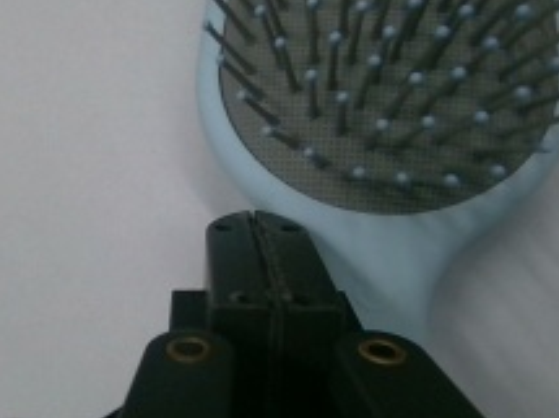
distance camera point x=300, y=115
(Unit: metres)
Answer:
The depth is 0.094 m.
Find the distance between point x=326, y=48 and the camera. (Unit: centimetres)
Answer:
Looks like 9.2 cm.
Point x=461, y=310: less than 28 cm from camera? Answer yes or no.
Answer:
Yes.
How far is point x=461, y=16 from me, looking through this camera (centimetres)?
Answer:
About 8.7 cm from the camera.
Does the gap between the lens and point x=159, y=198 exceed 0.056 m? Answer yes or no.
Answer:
Yes.
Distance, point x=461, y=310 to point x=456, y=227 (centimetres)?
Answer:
They're about 2.8 cm apart.
